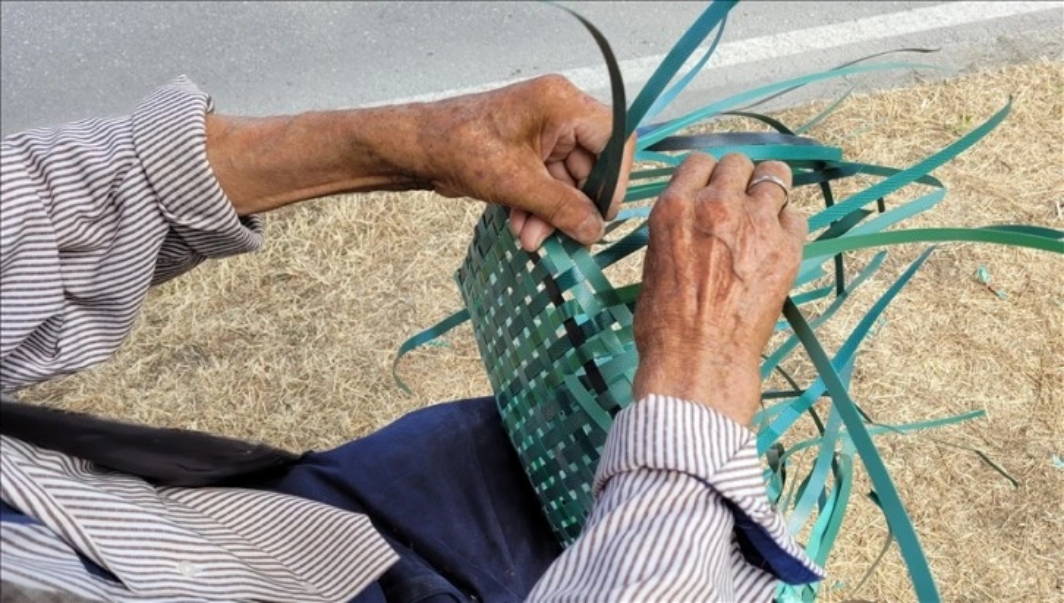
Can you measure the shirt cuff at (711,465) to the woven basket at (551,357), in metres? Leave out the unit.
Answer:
0.156
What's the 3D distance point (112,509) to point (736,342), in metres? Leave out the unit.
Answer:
0.405
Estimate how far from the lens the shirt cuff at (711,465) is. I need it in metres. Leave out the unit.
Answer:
0.859
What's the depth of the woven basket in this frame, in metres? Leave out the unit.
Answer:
0.969
